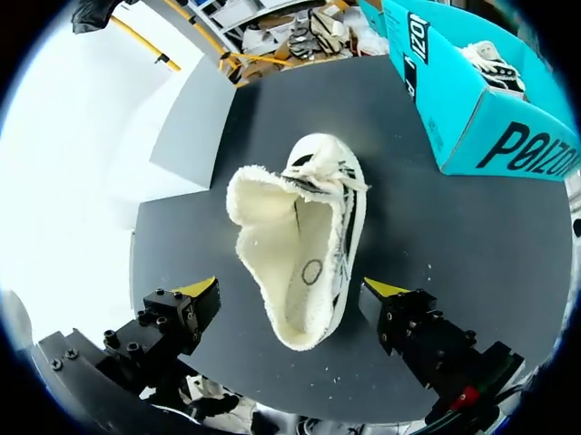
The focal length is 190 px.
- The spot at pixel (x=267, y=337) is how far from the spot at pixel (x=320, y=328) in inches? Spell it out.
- Four inches.
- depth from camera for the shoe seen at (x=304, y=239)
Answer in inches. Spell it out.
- Nine inches.
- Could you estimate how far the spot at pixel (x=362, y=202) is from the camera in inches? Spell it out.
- Eight inches.
